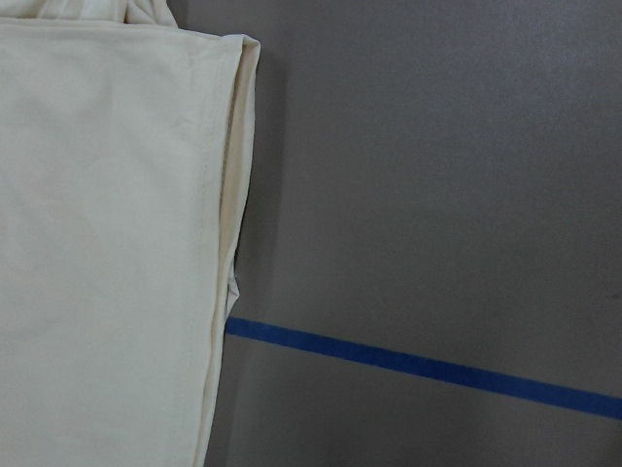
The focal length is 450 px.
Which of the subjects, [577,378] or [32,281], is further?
[32,281]

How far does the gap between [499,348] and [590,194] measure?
8.7 centimetres

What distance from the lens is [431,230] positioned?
230mm

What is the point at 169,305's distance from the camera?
247 mm

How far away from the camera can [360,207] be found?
0.238 metres

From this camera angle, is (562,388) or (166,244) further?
(166,244)

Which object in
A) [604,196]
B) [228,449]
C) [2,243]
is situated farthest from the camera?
[2,243]

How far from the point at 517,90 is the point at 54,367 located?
0.967ft

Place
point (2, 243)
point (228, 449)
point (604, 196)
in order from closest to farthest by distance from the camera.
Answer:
point (604, 196)
point (228, 449)
point (2, 243)

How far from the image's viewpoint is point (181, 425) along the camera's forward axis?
9.67 inches

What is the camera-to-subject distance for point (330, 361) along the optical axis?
0.783 feet

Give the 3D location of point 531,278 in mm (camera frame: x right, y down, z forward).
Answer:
(107, 23, 220)

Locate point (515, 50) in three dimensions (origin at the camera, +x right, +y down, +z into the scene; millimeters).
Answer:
(101, -91, 224)

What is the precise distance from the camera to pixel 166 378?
0.247 metres

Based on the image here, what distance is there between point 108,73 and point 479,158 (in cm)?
21.3

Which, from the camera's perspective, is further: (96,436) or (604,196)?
(96,436)

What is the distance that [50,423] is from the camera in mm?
260

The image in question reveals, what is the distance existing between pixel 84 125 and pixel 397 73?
0.594 feet

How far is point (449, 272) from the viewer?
22.8 cm

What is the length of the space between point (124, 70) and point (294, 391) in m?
0.204

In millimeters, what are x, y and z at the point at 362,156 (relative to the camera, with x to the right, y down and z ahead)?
(26, -40, 239)

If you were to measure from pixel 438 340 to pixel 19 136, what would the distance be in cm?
26.7

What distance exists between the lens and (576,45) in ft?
0.715
